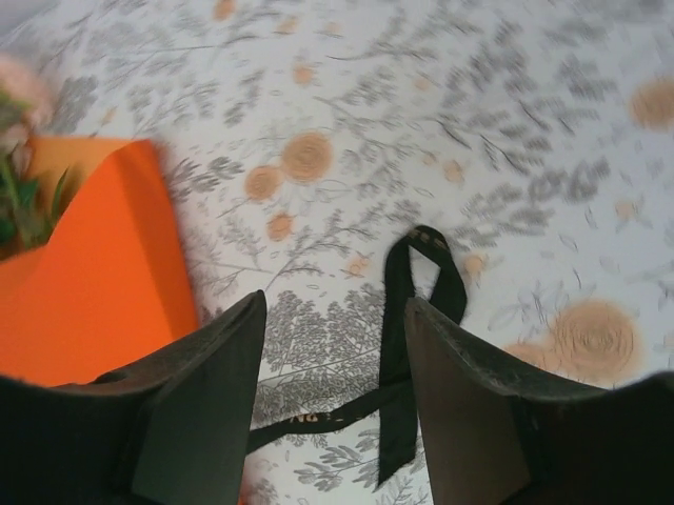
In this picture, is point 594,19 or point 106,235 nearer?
point 594,19

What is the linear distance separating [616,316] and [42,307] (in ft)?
1.31

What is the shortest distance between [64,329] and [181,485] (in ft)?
0.97

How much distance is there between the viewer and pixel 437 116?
0.914 feet

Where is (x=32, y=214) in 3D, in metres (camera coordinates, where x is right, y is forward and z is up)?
(-0.293, 0.391, 0.035)

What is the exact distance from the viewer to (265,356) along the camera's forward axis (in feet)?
0.98

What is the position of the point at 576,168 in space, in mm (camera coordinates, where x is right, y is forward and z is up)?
(142, 246, 49)

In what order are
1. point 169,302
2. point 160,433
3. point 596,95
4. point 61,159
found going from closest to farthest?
point 160,433 < point 596,95 < point 169,302 < point 61,159

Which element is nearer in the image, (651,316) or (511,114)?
(651,316)

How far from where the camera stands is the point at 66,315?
312 mm

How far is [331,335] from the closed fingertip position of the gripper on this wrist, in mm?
141

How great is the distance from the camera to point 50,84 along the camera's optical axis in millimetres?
415

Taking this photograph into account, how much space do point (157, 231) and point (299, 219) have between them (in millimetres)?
108

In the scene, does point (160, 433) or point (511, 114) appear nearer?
point (160, 433)

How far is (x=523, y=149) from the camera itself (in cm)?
25.7

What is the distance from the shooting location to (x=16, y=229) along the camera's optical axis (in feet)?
1.29

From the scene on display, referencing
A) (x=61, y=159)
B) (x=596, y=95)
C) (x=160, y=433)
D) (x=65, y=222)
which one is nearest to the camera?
(x=160, y=433)

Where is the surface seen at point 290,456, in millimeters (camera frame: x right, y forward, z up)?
(-34, 284, -142)

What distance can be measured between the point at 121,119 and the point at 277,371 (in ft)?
0.89

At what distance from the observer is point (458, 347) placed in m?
0.09

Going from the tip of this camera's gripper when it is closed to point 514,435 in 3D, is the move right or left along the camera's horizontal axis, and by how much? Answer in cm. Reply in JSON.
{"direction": "right", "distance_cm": 2.6}

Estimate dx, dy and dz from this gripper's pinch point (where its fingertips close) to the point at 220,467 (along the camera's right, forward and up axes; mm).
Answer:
(-26, -55, -31)

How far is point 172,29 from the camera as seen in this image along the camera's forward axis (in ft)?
1.21

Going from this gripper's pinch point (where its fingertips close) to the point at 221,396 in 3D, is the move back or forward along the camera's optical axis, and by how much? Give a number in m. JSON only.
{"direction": "back", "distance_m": 0.055}

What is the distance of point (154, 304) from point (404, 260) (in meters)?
0.18

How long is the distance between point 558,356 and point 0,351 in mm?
408

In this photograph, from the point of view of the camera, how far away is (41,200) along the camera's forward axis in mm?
395
